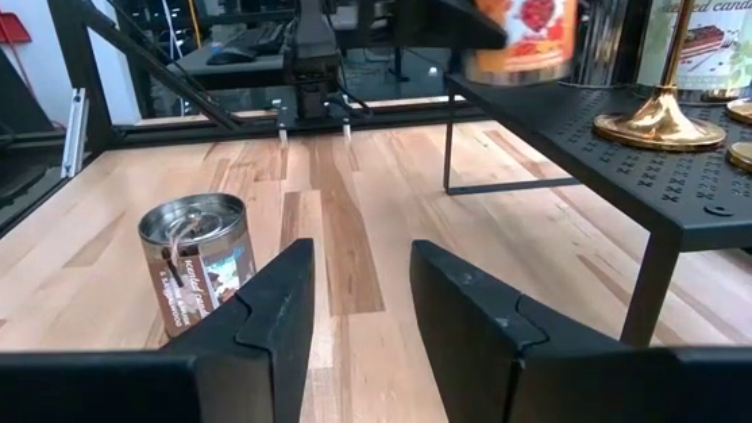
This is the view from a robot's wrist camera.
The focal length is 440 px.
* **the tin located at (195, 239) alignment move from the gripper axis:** left 0.09 m; down 0.08 m
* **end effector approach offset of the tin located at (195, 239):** 0.16 m
